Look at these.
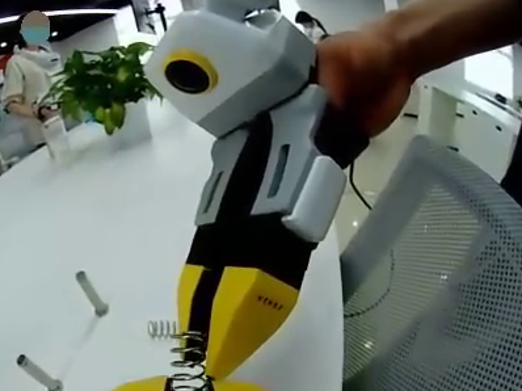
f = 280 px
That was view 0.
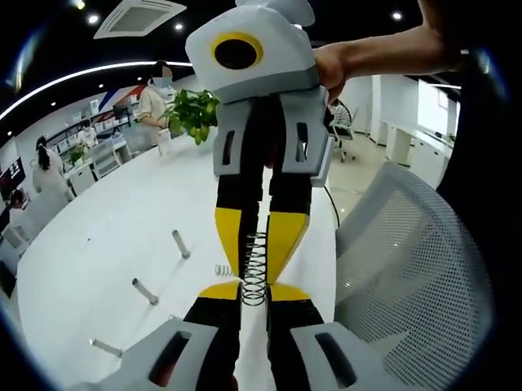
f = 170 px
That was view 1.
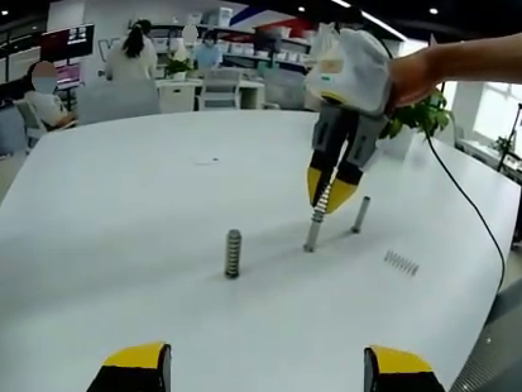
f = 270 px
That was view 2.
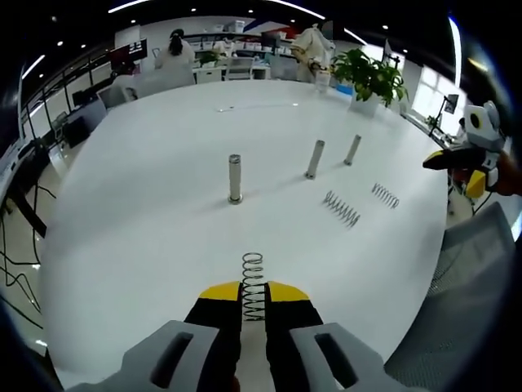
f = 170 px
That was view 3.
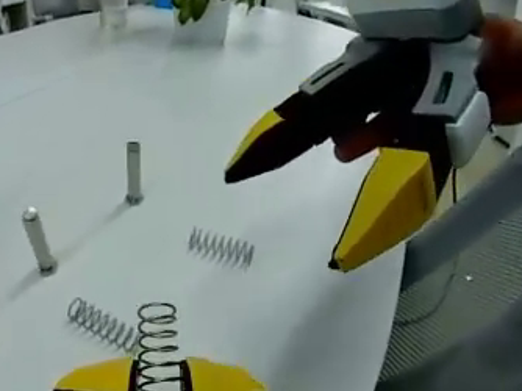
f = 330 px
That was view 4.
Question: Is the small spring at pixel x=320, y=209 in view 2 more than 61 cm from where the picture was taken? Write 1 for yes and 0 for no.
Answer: 0

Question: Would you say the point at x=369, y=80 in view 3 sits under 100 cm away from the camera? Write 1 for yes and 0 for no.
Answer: 1

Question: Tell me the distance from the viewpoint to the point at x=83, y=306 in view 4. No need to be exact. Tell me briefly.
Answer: It's about 19 cm away.

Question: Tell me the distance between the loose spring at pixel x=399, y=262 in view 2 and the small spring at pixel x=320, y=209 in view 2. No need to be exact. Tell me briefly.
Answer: About 15 cm.

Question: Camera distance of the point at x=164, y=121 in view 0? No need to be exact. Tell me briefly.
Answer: The point at x=164, y=121 in view 0 sits about 97 cm away.

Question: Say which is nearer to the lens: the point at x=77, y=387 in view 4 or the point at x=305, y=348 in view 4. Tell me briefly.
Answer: Should be the point at x=77, y=387 in view 4.

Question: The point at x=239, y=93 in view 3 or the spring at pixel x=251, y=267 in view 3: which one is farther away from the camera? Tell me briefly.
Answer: The farther one is the point at x=239, y=93 in view 3.

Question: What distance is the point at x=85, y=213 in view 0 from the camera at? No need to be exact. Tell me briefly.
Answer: About 43 cm from the camera.

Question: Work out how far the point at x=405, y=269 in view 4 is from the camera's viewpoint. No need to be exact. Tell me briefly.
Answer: Its depth is about 32 cm.

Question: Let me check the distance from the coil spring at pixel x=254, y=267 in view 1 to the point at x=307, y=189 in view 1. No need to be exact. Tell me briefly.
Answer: Somewhere around 6 cm.

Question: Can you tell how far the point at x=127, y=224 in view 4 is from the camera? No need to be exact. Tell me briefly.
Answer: Approximately 26 cm.

